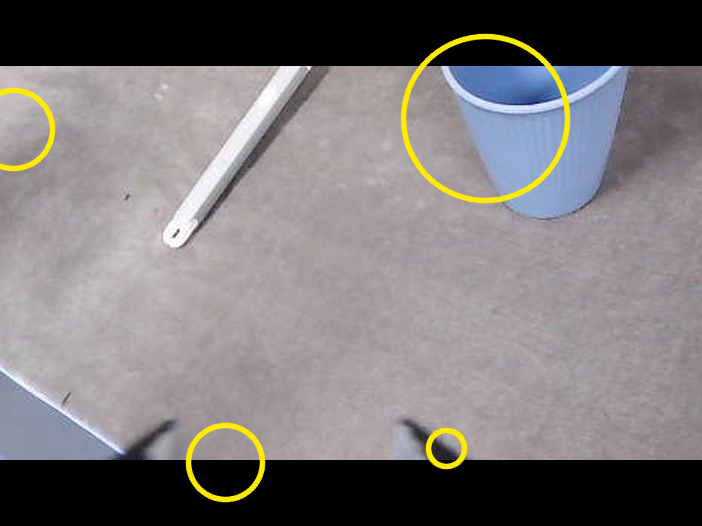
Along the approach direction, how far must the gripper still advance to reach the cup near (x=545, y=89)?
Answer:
around 27.1 cm
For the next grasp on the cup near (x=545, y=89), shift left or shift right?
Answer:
right
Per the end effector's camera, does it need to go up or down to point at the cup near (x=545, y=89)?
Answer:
up
